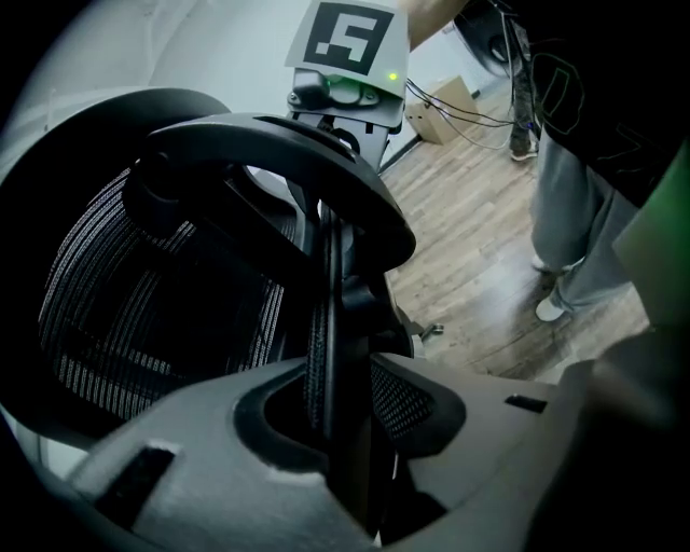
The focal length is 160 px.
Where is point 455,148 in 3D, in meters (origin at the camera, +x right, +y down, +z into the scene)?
(1.123, -1.310, 1.209)

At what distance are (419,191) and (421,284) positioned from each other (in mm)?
963

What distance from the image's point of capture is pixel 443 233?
1.047 meters

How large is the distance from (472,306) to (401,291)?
0.484 meters

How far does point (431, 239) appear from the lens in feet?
3.617

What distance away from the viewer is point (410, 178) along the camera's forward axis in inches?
61.79

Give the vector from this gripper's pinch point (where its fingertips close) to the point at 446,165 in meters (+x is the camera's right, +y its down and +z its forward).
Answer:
(0.969, -1.124, 1.125)

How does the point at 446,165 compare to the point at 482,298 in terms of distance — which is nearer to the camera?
the point at 482,298

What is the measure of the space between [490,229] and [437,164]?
1010 millimetres

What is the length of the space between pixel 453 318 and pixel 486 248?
0.467 m

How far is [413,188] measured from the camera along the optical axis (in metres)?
1.471

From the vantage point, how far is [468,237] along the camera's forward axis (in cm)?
89.3

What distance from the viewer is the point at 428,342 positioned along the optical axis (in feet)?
2.747

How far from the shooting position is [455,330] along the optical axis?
0.760 metres

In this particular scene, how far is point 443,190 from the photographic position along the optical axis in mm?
1176

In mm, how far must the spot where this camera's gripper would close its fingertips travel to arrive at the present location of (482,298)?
950

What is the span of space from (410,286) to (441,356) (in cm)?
50.4

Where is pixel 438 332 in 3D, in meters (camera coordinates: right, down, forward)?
(0.527, 0.317, 0.822)

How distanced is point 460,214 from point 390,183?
3.606 ft

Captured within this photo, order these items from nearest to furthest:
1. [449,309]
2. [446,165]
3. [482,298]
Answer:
[482,298], [449,309], [446,165]

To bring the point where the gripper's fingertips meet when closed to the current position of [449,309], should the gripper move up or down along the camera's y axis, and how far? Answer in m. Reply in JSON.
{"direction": "down", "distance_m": 0.138}

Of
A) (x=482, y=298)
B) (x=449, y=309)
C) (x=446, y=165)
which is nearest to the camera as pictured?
(x=482, y=298)

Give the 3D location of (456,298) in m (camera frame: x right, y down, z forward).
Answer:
(0.639, 0.123, 0.824)

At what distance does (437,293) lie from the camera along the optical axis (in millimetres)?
926
